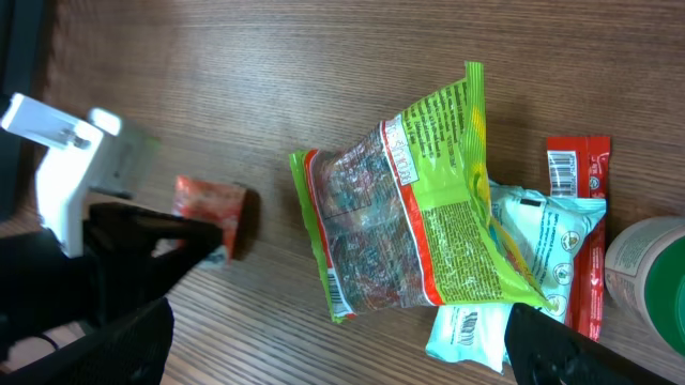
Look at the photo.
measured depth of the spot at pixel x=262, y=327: 30.4 cm
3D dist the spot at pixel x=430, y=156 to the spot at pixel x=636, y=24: 15.1 cm
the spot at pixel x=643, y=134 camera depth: 20.9 cm
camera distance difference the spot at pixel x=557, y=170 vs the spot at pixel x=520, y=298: 3.4 cm
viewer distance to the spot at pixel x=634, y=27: 21.2 cm
